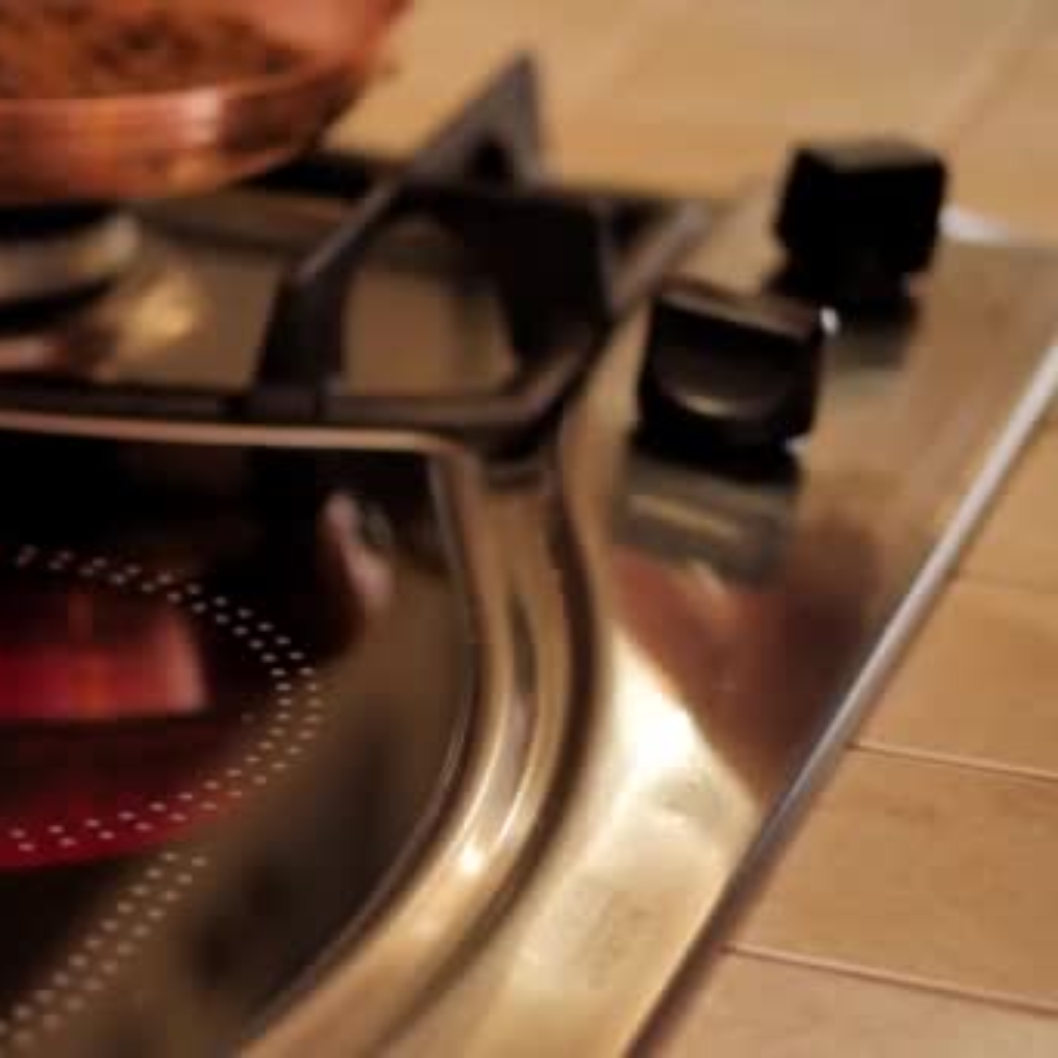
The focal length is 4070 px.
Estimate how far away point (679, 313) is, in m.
0.933
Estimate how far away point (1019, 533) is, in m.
0.914
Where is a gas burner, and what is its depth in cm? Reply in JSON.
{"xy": [41, 329], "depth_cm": 101.1}
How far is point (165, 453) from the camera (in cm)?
94.2
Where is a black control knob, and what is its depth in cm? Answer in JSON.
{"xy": [731, 369], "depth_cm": 93.1}
